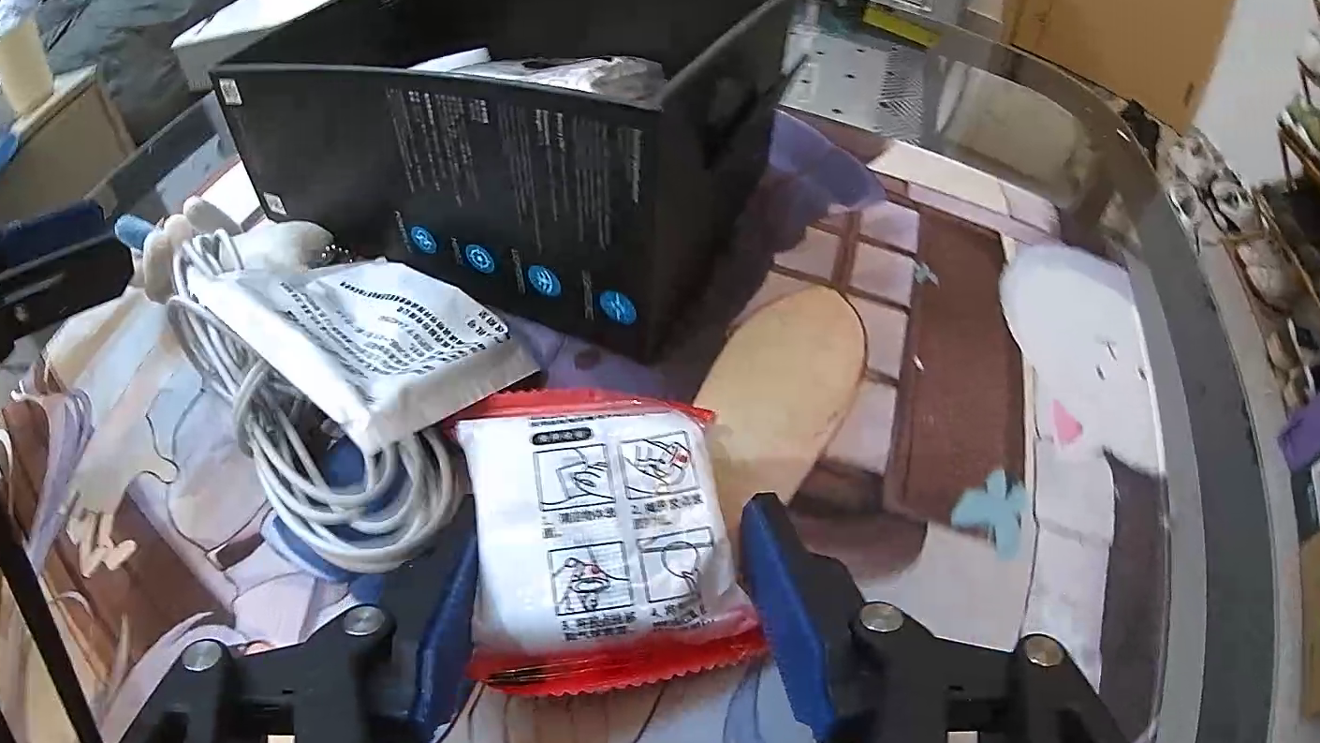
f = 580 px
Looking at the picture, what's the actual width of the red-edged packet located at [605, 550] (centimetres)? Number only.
4.5
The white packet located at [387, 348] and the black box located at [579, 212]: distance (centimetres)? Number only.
5.2
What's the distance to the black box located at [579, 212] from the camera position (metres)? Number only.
0.119
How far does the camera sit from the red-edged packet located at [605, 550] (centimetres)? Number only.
9.8
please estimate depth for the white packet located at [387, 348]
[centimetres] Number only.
12.1
